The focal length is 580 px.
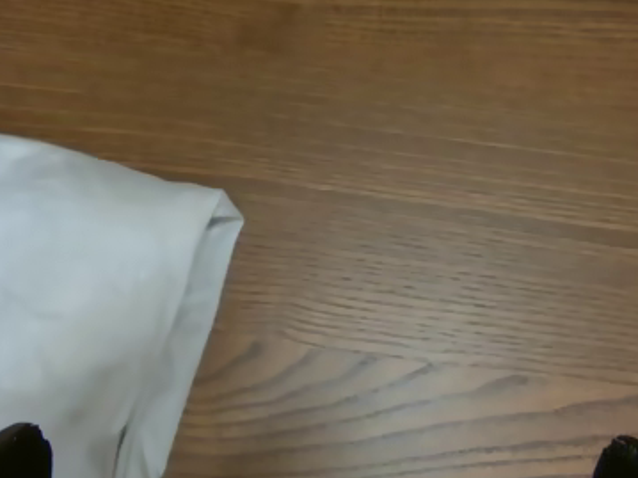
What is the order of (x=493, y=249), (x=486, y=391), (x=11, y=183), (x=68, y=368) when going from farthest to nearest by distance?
(x=493, y=249)
(x=486, y=391)
(x=11, y=183)
(x=68, y=368)

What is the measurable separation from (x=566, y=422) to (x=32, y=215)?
0.29 meters

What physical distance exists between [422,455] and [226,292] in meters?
0.14

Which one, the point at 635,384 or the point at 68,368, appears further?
the point at 635,384

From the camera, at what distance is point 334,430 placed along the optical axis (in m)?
0.30

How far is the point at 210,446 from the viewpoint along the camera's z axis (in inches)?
11.49

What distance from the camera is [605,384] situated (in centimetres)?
31.6

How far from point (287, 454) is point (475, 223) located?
0.546 feet

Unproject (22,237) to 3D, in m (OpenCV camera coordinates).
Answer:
(-0.136, -0.001, 0.265)

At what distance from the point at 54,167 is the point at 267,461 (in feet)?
0.59

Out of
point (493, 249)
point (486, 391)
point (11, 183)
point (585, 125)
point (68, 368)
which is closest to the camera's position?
point (68, 368)

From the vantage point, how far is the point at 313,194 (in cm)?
33.3

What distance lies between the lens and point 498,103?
1.178 ft

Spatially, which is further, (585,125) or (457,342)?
(585,125)

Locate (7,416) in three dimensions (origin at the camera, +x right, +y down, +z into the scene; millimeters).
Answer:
(-132, 76, 244)

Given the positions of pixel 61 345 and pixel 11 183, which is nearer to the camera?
pixel 61 345

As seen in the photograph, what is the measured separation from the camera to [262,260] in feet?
1.05

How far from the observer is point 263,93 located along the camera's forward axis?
349mm

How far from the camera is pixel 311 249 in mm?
324

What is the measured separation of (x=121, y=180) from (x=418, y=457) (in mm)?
205

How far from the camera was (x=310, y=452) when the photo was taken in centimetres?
29.4

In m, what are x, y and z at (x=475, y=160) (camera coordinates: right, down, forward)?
(0.094, -0.047, 0.347)

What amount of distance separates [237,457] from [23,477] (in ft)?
0.71
